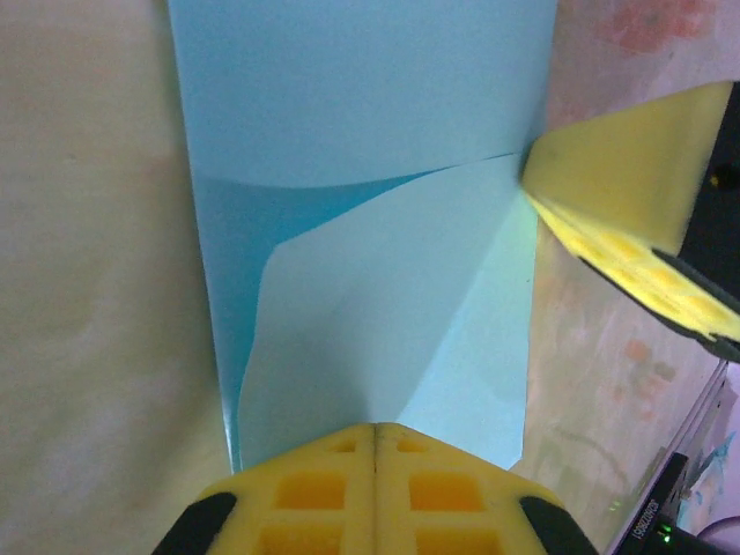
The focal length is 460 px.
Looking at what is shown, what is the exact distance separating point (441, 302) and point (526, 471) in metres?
0.10

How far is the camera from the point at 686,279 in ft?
0.31

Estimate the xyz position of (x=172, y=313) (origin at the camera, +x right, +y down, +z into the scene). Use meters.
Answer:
(-0.027, 0.005, 0.061)

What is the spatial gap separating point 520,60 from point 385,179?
0.05 meters

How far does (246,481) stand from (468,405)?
0.210ft

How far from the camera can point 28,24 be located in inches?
1.79

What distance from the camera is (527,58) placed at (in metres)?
0.10

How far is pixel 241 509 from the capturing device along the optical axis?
61 mm

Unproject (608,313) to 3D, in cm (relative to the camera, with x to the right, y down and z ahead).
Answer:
(10.1, 1.6, 19.2)

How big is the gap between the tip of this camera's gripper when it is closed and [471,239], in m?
0.04

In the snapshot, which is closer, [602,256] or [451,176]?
[451,176]

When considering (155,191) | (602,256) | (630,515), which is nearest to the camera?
(155,191)

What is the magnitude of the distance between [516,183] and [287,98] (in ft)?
0.22

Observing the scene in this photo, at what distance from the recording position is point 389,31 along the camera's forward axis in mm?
74

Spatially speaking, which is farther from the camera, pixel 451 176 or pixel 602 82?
pixel 602 82

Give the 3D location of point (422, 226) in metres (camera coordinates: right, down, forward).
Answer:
(0.010, -0.010, 0.089)

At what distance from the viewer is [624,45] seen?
0.15 m

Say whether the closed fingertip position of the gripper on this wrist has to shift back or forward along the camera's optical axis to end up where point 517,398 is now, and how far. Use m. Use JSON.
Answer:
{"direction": "forward", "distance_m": 0.038}

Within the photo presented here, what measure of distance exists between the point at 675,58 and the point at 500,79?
146mm

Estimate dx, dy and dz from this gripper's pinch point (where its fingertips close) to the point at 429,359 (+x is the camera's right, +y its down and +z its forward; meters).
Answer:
(0.012, -0.012, 0.004)

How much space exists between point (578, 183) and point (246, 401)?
0.280ft

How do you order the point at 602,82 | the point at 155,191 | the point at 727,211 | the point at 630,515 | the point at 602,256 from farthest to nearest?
the point at 630,515 > the point at 602,82 > the point at 602,256 > the point at 727,211 > the point at 155,191

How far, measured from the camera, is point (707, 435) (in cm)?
49.1

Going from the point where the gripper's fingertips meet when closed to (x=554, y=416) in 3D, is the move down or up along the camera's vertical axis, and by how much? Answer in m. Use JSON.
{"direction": "down", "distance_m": 0.023}

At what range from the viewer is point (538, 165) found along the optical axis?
0.11m

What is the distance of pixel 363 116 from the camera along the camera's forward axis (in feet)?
0.24
